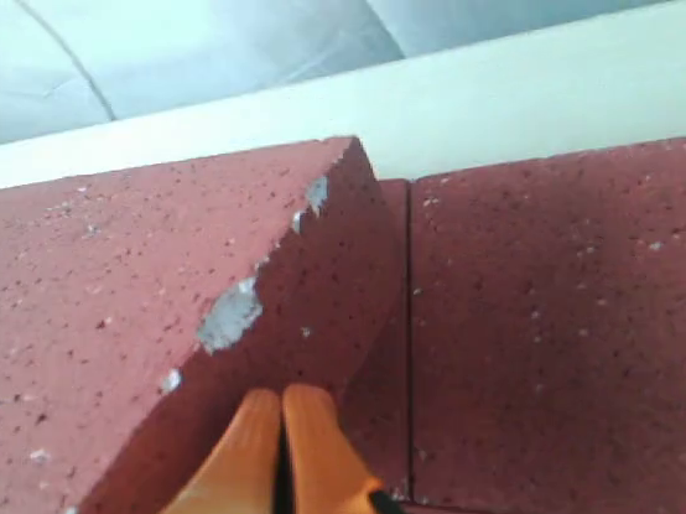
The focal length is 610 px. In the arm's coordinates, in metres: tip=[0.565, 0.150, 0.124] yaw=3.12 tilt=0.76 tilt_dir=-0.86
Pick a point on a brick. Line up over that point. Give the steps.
Brick: at (550, 281)
Going straight down, the gripper lands at: (440, 415)
Gap right in the picture ≈ 0.036 m
Gap up in the picture ≈ 0.043 m
Picture right, in the arm's axes = (cos(yaw), sin(yaw)) = (cos(3.12), sin(3.12)) = (-1.000, 0.022)
Picture up, in the arm's axes = (-sin(yaw), cos(yaw)) = (-0.022, -1.000)
Move = gap right · picture right + gap up · picture up = 0.036 · (-1.000, 0.022) + 0.043 · (-0.022, -1.000) = (-0.037, -0.042) m
Target = tip + move = (0.565, 0.150) + (-0.037, -0.042) = (0.528, 0.108) m
Length of the move = √((-0.037)² + (-0.042)²) = 0.056 m
Lined up before moving (within 0.02 m)? 0.056 ≥ 0.02, so no
